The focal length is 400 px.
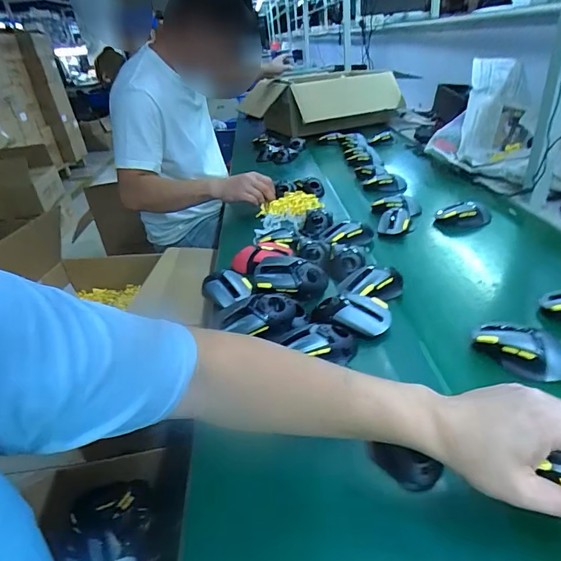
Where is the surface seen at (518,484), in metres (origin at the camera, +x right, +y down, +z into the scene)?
(0.174, 0.149, 0.289)

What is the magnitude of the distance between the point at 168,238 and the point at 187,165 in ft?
0.818

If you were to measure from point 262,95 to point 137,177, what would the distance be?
2.928ft

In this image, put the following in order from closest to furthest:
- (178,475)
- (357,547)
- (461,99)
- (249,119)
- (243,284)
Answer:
1. (357,547)
2. (243,284)
3. (178,475)
4. (461,99)
5. (249,119)

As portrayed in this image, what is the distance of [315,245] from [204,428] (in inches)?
15.90

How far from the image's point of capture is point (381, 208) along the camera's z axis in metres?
0.934

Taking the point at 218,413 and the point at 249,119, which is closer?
the point at 218,413

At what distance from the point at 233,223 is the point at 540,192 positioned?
0.723 m

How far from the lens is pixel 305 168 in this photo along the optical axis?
1327 mm

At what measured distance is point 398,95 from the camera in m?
1.616

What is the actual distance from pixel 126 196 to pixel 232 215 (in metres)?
0.290

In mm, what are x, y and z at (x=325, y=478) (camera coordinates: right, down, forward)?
(45, 198, 401)

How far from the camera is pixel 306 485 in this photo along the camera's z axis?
0.399 meters

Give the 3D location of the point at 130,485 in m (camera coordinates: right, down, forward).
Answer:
(-0.397, 0.543, 1.073)

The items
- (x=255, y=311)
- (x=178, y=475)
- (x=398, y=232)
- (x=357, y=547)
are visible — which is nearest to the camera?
(x=357, y=547)

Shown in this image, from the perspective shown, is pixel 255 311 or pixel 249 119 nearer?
pixel 255 311

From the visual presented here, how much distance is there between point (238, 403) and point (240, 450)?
0.276 feet

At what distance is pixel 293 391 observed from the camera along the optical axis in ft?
1.167

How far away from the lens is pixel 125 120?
117.5 centimetres

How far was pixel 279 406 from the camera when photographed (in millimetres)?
359

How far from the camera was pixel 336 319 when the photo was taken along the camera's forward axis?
567mm

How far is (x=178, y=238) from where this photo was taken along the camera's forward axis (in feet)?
4.223

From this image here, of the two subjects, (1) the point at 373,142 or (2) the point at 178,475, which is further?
(1) the point at 373,142
